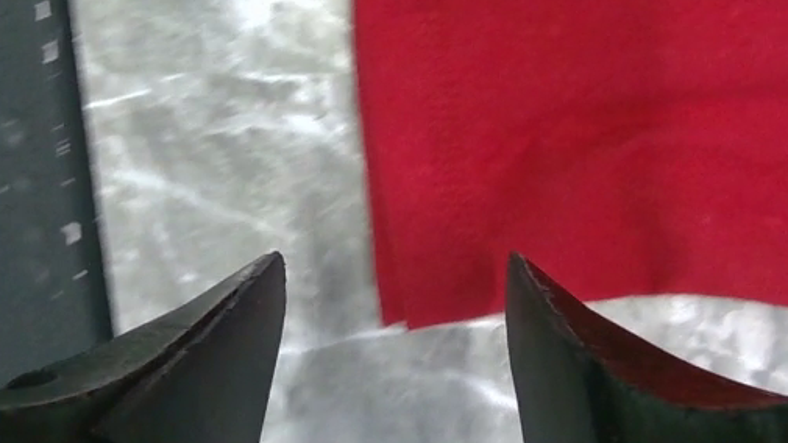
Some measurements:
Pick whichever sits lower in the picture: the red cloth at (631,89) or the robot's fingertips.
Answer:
In the picture, the robot's fingertips appear lower than the red cloth at (631,89).
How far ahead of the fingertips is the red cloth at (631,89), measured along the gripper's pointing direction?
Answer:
5.3 centimetres or so.
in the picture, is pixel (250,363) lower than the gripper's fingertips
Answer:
Yes.
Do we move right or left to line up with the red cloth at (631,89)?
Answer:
It's right for the red cloth at (631,89).
